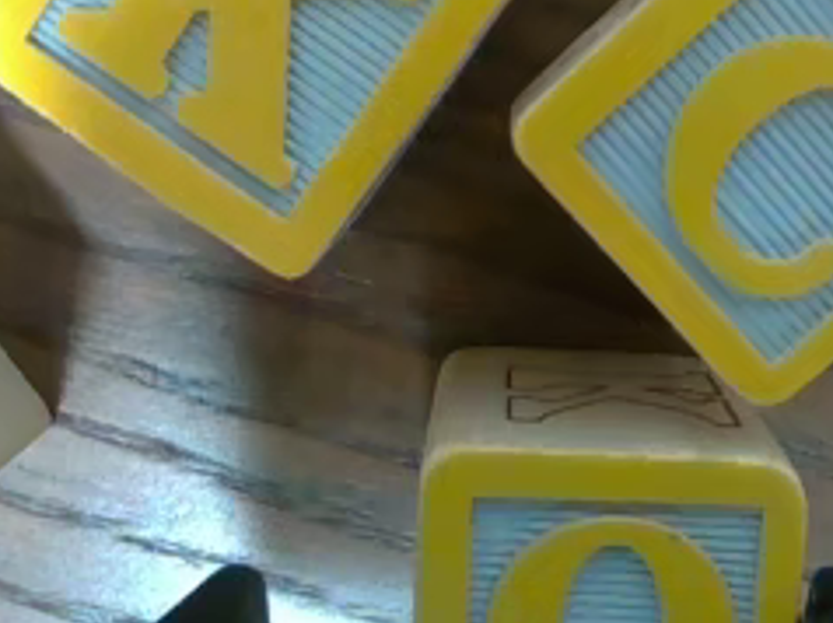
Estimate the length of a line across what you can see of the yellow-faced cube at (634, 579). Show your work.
Real size ≈ 3.0 cm
Endpoints: (417, 569), (798, 587)
Size in pixels = √((798 − 417)² + (587 − 569)²) = 381 px
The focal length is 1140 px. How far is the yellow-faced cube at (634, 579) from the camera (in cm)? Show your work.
Depth = focal length × real size / size in pixels = 1140 × 3.0 / 381 = 9.0 cm
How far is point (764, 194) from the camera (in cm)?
8.4
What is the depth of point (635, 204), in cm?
8.4
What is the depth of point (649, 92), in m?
0.082
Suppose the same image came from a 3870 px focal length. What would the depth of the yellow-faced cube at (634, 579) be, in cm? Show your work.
Depth = focal length × real size / size in pixels = 3870 × 3.0 / 381 = 30.5 cm
